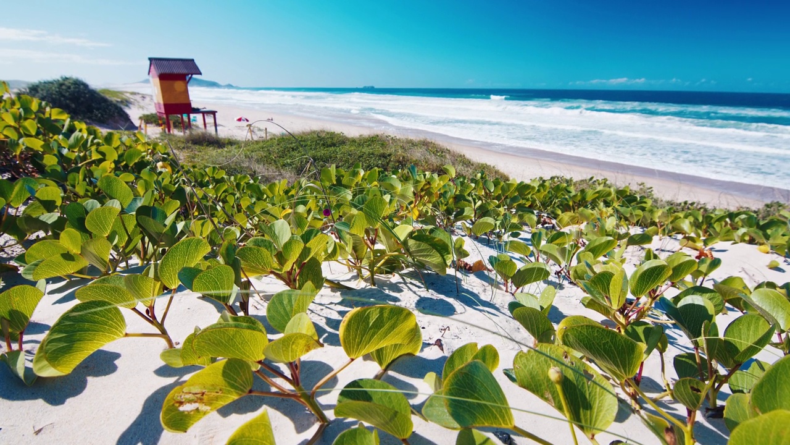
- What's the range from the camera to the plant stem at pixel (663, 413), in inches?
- 14.1 in.
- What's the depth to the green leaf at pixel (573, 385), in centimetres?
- 35.9 cm.
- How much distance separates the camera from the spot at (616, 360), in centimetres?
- 36.8 cm.
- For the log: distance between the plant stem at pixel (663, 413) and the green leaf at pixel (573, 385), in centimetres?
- 7.2 cm.
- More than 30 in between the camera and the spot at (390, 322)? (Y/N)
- N.
